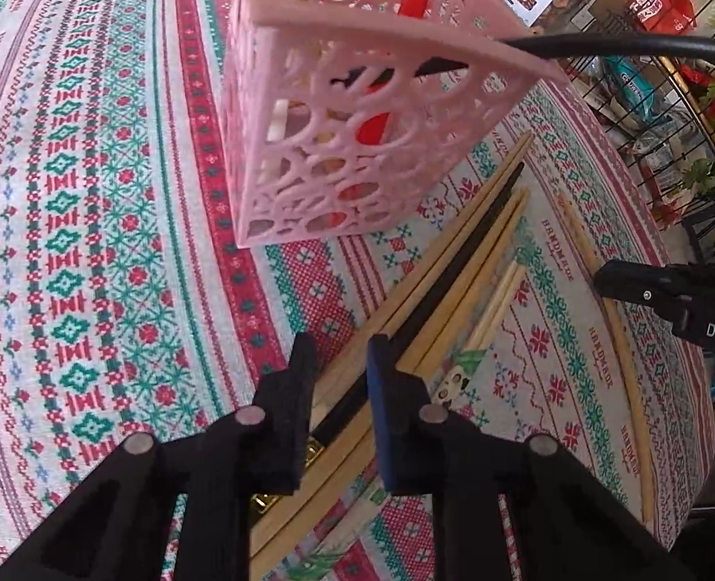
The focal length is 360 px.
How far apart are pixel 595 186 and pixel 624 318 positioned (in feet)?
0.350

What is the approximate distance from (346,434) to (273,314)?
49 mm

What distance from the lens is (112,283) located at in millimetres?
108

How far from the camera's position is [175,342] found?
111 millimetres

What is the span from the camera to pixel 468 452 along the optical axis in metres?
0.066

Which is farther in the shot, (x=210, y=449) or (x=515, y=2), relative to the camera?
(x=515, y=2)

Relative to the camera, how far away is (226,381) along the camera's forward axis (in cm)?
11.4

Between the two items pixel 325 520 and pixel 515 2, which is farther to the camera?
pixel 515 2

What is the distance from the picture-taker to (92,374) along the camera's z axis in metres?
0.096

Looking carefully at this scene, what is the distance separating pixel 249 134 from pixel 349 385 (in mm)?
86

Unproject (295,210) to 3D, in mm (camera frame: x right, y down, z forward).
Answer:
(-20, -25, 113)

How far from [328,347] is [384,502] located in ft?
0.202

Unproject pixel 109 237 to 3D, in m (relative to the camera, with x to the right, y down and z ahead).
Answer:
(-0.091, -0.018, 0.111)

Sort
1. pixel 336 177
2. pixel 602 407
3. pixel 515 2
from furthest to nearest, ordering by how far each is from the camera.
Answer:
1. pixel 515 2
2. pixel 602 407
3. pixel 336 177

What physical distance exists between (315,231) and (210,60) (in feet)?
0.366

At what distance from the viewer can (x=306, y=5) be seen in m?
0.042

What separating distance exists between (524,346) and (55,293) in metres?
0.200

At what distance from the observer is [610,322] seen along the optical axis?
0.190m

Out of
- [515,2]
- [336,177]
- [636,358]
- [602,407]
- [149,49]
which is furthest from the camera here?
[515,2]

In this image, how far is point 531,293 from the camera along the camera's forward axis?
0.566 ft

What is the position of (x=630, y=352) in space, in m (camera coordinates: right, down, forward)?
(0.181, 0.046, 0.189)

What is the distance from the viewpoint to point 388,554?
11.2cm

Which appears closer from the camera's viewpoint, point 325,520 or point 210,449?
point 210,449
